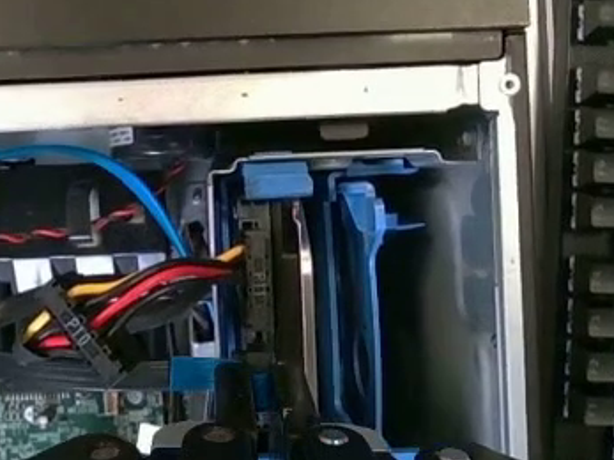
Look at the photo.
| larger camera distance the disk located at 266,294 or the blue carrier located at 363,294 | the blue carrier |
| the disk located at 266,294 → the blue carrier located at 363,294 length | 4.4 centimeters |
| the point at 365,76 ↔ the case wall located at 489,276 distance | 6.2 centimeters |
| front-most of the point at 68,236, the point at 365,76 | the point at 365,76 |
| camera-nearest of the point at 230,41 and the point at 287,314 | the point at 230,41 |
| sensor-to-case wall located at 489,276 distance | 18.7 centimeters |
